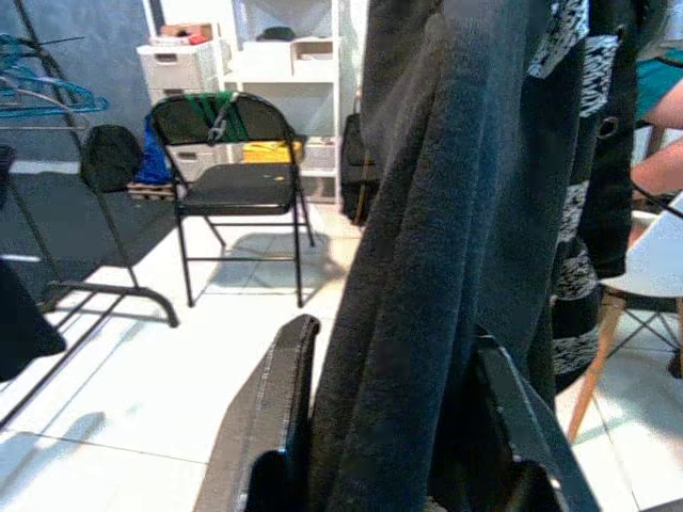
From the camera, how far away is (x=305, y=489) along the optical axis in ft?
0.217

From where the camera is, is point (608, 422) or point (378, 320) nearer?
point (378, 320)

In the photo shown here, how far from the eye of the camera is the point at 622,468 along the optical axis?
1012 mm

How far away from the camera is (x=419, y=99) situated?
7.7 cm

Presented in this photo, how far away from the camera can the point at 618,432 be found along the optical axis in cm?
109.4

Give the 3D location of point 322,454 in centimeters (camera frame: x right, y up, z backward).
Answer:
(-0.3, -3.2, -6.9)

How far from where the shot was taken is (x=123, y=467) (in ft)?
3.329

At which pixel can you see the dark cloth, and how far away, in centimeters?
(427, 236), 7.0 centimeters

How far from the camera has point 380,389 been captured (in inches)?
2.64

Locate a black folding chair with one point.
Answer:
(236, 181)

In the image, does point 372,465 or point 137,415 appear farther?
point 137,415

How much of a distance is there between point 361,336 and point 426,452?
21mm

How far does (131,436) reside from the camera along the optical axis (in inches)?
42.83

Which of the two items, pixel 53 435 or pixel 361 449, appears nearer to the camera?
pixel 361 449

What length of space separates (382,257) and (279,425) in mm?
31

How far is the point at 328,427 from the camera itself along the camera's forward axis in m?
0.070

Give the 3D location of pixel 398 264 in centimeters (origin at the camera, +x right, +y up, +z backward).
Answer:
(0.9, -0.2, -7.0)
